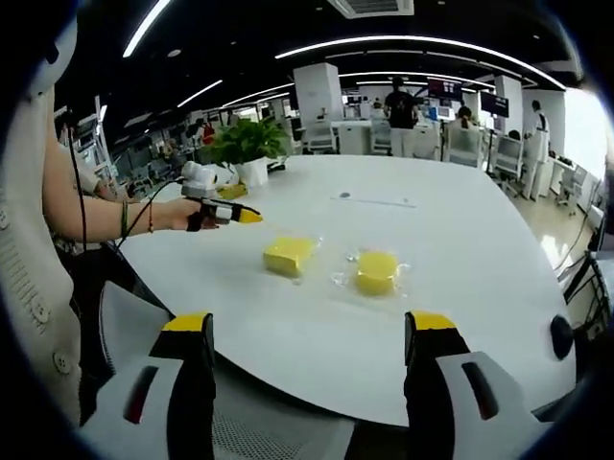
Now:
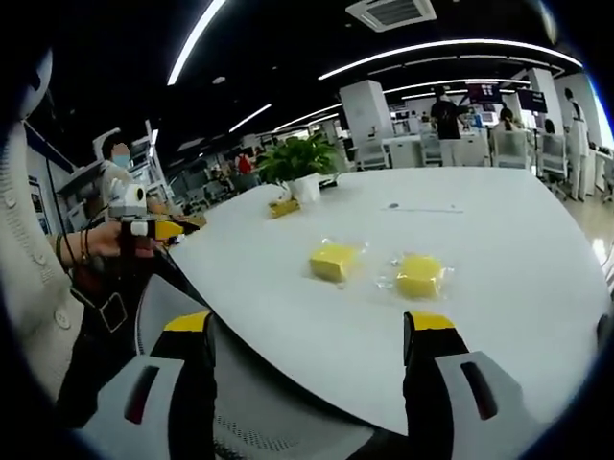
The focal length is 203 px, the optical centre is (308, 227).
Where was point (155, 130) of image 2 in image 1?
[104, 106]
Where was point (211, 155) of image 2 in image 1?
[157, 131]
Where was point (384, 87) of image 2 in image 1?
[340, 71]
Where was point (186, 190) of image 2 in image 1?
[130, 168]
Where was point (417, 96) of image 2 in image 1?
[373, 82]
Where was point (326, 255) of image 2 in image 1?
[280, 250]
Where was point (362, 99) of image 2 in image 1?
[316, 80]
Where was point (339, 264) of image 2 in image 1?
[294, 260]
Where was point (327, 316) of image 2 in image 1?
[288, 315]
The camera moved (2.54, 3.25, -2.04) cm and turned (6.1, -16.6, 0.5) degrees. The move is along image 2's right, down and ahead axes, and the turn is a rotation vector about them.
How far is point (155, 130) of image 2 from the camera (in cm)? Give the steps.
Match in image 1: (104, 106)
Lens distortion: too large to triangulate
Depth by eye ~ 319.8 cm
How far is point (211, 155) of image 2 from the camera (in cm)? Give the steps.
Match in image 1: (157, 131)
Lens distortion: too large to triangulate
Depth by eye ~ 559.0 cm
